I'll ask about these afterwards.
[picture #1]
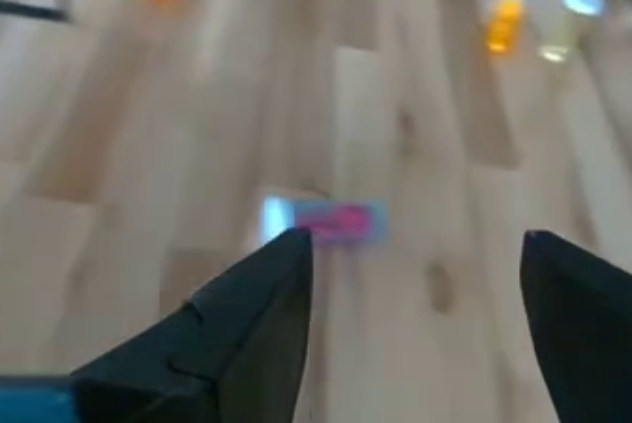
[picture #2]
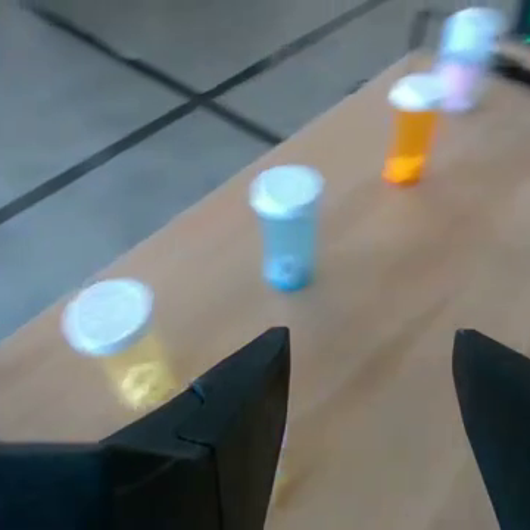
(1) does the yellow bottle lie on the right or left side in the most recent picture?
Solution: left
